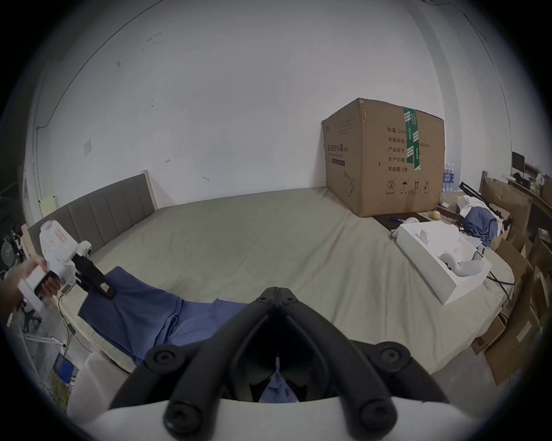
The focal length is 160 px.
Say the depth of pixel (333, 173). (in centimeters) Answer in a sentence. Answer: In camera coordinates, pixel (333, 173) has a depth of 98.0 centimeters.
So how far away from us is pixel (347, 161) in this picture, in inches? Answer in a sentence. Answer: The camera is separated from pixel (347, 161) by 28.5 inches.
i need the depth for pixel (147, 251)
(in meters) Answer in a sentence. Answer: Pixel (147, 251) is at a depth of 0.556 meters.
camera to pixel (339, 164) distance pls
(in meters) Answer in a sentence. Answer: The depth of pixel (339, 164) is 0.842 meters.
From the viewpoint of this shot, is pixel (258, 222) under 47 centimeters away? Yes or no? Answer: no
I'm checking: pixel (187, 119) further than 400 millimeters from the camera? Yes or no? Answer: yes
